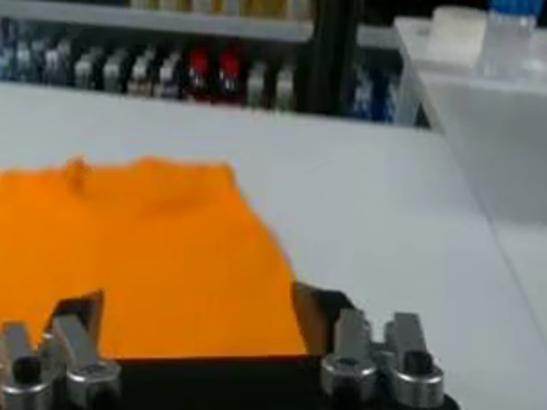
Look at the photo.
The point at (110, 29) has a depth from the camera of 5 feet.
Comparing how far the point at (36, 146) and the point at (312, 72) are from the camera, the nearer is the point at (36, 146).
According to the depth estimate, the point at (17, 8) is 4 feet from the camera.
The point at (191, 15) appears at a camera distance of 4 feet.
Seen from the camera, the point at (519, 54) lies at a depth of 3 feet.
